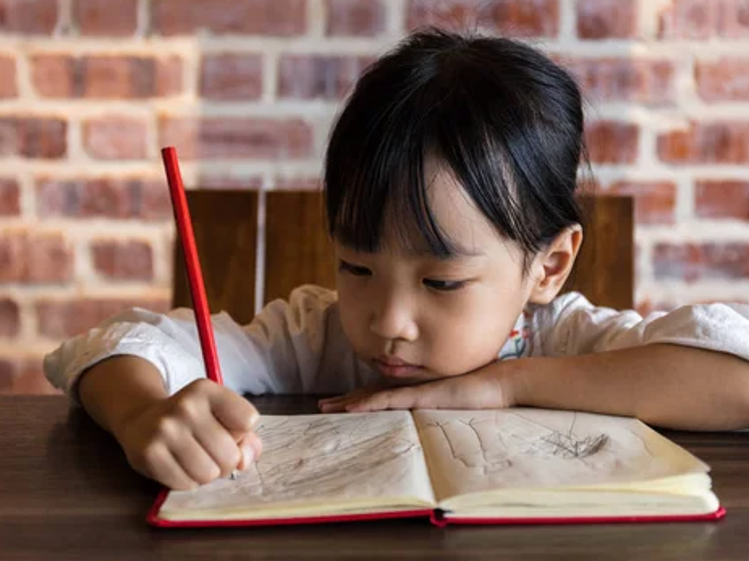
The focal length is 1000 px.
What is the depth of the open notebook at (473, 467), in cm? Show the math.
Opposite edges: (160, 496), (713, 482)
Real size ≈ 31.3 cm
Apparent size = √((713 - 160)² + (496 - 482)²) = 553 px
Distance from the camera = focal length × real size / apparent size = 1000 × 31.3 / 553 = 56.6 cm
